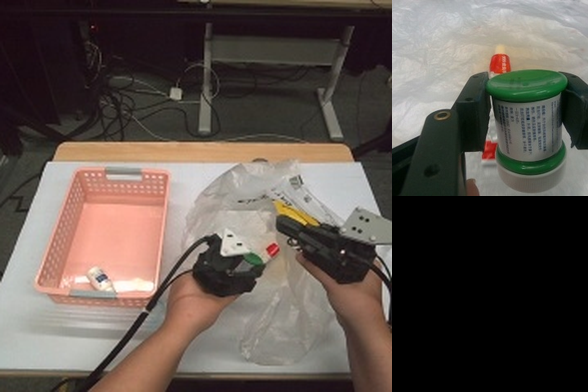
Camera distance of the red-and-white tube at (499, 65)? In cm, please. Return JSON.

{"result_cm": 19.5}

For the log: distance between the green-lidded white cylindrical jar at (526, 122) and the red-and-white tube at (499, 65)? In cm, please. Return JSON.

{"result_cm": 12.7}

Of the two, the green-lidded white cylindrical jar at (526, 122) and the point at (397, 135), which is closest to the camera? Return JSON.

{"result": "green-lidded white cylindrical jar at (526, 122)"}

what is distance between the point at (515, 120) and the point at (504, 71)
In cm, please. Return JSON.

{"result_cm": 12.0}

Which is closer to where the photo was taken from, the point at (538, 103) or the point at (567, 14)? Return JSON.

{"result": "point at (538, 103)"}

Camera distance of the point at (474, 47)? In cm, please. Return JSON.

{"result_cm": 23.2}

